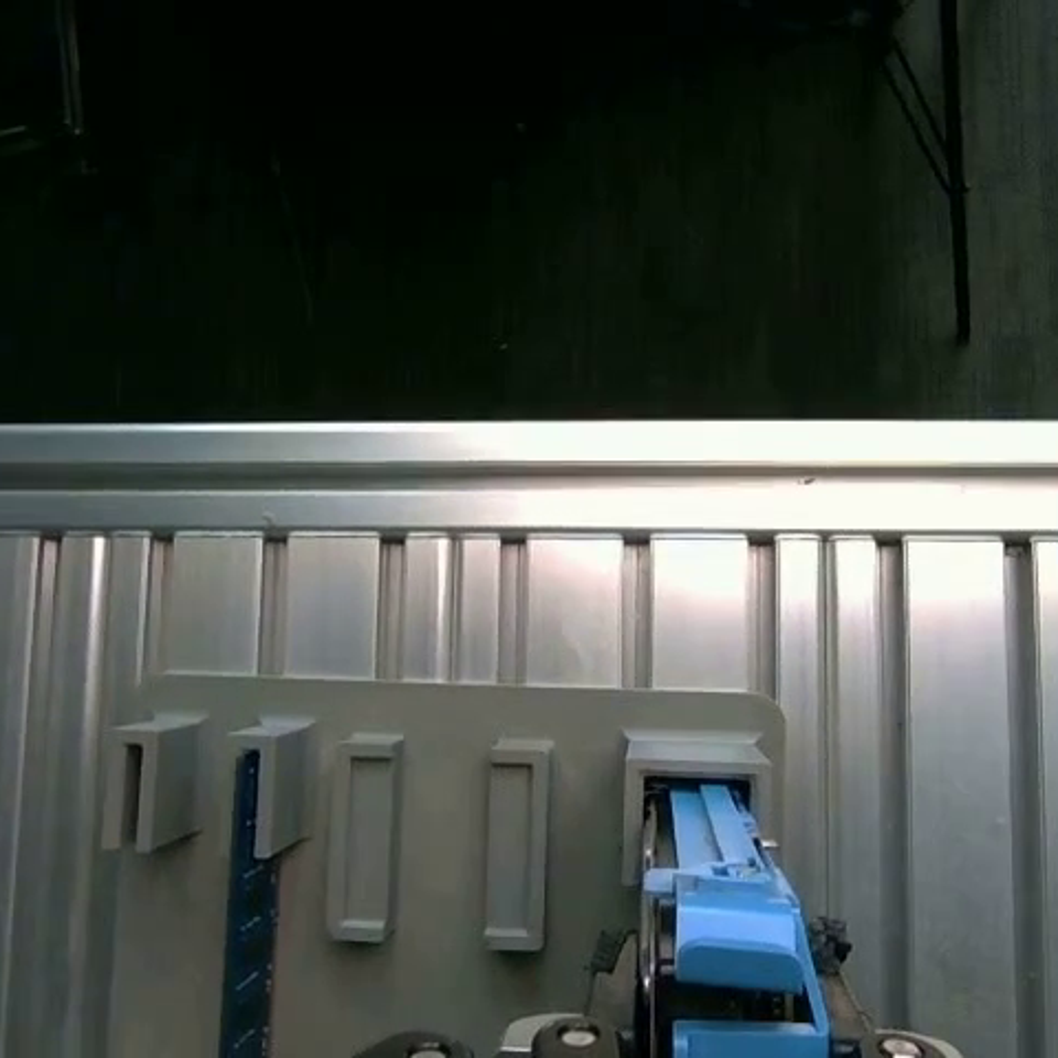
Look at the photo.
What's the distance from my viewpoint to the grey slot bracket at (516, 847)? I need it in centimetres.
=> 25.8
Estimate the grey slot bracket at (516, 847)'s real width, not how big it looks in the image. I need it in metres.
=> 0.017
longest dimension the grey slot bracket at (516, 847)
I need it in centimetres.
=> 6.1
